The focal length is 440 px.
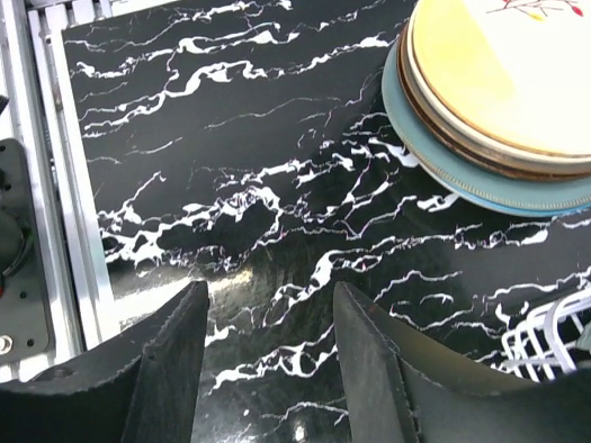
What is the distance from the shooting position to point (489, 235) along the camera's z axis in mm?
390

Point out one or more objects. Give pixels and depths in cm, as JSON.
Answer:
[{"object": "brown-rimmed plate", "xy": [473, 146], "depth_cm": 33.5}, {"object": "metal rail", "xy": [69, 186], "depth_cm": 40.1}]

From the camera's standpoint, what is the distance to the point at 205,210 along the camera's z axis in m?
0.387

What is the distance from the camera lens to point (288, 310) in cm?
36.2

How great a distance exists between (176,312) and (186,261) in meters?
0.269

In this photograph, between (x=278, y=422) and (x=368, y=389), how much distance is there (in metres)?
0.266

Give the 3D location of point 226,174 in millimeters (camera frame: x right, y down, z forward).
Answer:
(-62, -42, 399)

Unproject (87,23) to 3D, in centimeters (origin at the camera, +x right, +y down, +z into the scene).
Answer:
(-21.5, -20.5, 44.8)

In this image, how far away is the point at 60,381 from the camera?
67mm

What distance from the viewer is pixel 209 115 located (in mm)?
418

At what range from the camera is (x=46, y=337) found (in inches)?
13.32

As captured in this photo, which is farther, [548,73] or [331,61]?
[331,61]

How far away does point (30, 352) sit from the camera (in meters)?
0.335

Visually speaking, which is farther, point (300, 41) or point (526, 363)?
point (300, 41)

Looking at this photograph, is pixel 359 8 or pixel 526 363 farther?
pixel 359 8

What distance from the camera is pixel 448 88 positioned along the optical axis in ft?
1.111

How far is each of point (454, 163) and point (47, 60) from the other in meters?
0.410

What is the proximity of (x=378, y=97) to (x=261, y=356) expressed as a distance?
0.265m
